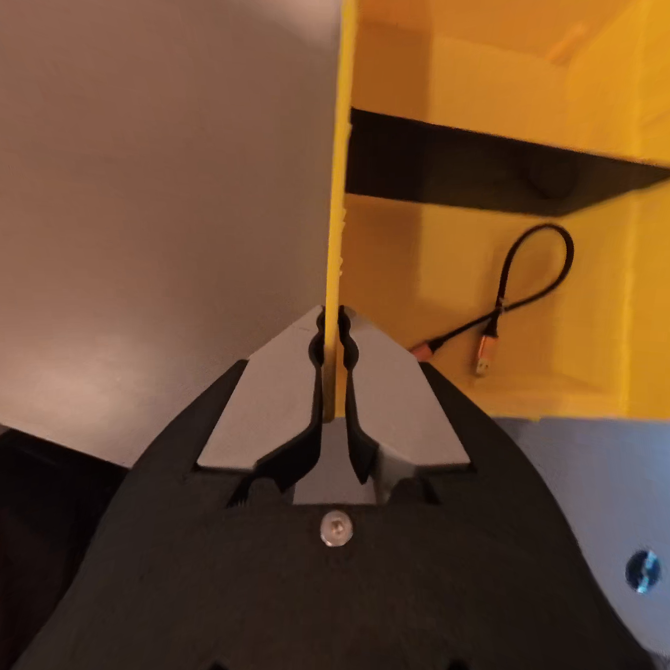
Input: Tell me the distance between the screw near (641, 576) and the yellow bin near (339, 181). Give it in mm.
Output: About 404 mm, straight-line.
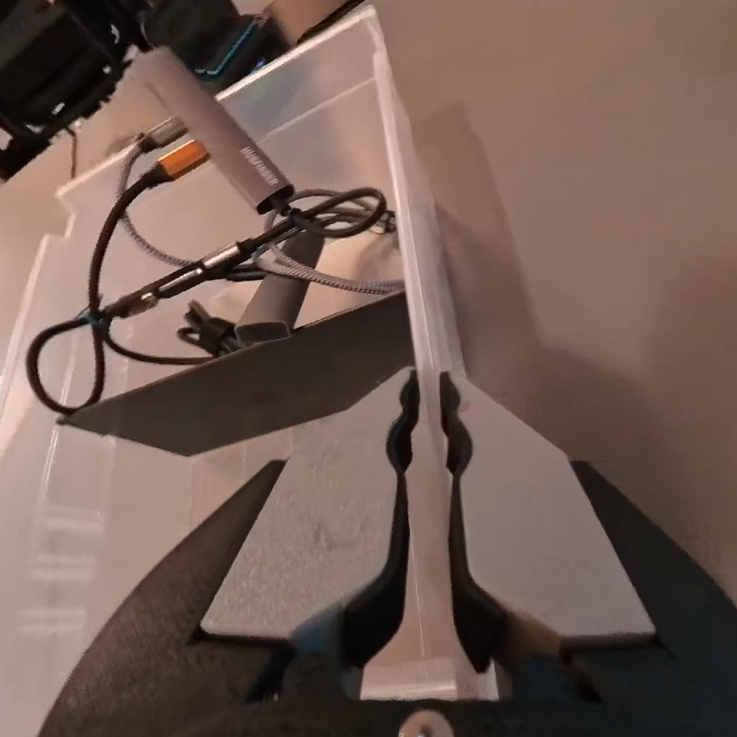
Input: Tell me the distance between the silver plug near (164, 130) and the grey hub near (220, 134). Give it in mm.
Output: About 38 mm, straight-line.
